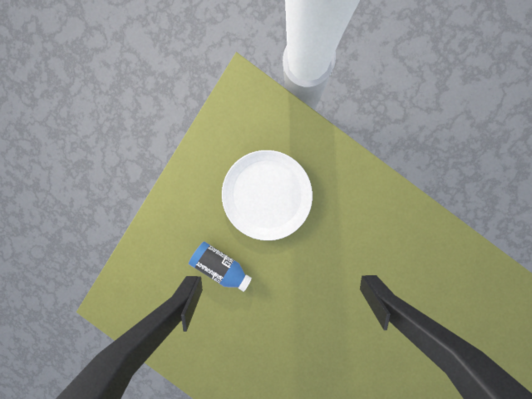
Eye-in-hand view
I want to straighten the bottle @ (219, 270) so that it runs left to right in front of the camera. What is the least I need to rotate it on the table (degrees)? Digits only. 31
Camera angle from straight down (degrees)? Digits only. 11
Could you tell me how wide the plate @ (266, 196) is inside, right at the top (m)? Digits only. 0.17
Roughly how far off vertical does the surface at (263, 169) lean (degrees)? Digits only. 90
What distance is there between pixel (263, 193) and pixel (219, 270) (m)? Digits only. 0.17
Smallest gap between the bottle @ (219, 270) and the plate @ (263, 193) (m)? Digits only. 0.06
